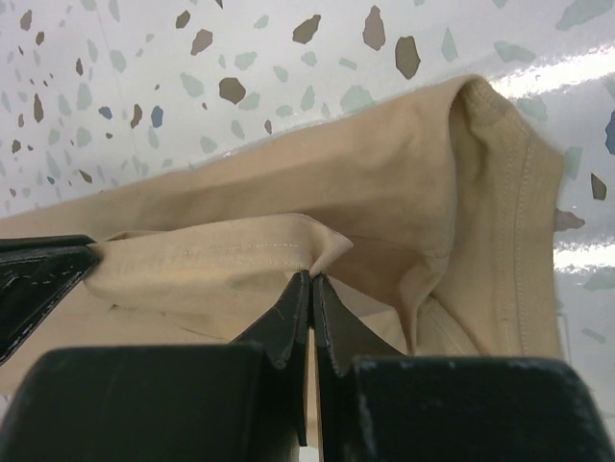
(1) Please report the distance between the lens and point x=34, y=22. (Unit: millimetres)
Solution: 311 millimetres
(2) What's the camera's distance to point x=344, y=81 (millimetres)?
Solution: 209 millimetres
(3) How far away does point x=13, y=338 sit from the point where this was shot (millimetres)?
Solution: 198 millimetres
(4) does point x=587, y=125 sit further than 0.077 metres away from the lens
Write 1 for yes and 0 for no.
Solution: 1
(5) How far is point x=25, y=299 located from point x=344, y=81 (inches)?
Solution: 8.2 inches
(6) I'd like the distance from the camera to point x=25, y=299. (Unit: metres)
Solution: 0.199 metres
